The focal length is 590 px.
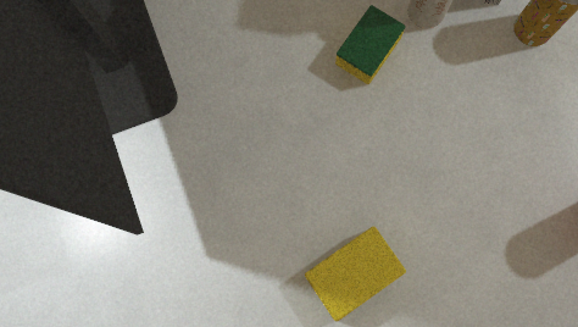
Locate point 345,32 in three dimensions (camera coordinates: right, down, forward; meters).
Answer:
(0.080, -0.184, 0.825)

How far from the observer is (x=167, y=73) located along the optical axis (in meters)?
0.809

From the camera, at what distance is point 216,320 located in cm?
74.9

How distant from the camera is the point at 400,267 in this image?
723 millimetres

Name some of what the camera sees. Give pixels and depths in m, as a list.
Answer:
- can [554,4]: 0.702 m
- sponge [355,273]: 0.723 m

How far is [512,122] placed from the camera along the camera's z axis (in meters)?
0.792

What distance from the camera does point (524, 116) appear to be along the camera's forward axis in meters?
0.793

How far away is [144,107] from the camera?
2.622 ft

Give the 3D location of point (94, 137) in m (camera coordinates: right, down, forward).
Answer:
(-0.203, -0.027, 0.624)

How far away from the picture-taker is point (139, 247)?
77.0 cm

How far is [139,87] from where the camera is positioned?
80.6cm

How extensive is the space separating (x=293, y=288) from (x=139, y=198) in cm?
23.2
